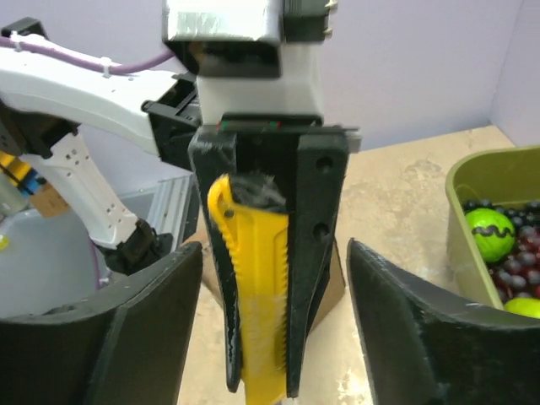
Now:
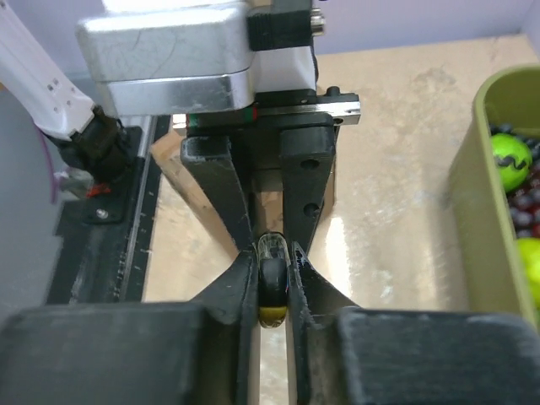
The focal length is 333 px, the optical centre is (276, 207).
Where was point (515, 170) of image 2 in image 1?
[499, 237]
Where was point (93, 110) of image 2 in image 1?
[136, 223]
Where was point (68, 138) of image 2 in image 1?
[114, 247]
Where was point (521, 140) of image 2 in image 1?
[501, 212]
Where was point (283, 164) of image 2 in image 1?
moved
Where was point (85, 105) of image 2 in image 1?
[131, 221]
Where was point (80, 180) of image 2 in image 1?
[120, 283]
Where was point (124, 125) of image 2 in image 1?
[158, 233]
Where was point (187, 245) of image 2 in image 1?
[213, 335]
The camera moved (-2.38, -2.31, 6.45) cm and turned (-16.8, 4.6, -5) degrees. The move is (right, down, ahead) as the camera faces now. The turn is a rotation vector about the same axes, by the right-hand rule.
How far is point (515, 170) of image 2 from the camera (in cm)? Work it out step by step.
Same point in image 1: (499, 237)
Lens distortion: small
With the camera's turn undone = (499, 237) rotated by (16.8, -4.6, 5) degrees = (465, 157)
Disparity in x = 465 - 515 = -50 px
Pixels from centre = 465 - 276 = 189 px
Depth = (focal length × move right - pixels from centre × move ahead) / disparity = (333 × (-2.38) - 189 × 6.45) / (-50) = (-792.54 - 1219.05) / (-50) = -2011.59 / (-50) = 40.2 cm
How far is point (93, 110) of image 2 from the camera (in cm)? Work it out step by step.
Same point in image 1: (136, 223)
Lens distortion: small
With the camera's turn undone = (136, 223) rotated by (16.8, -4.6, 5) degrees = (101, 108)
Disparity in x = 101 - 93 = 8 px, too small to triangulate
Depth by eye ≈ 45.9 cm
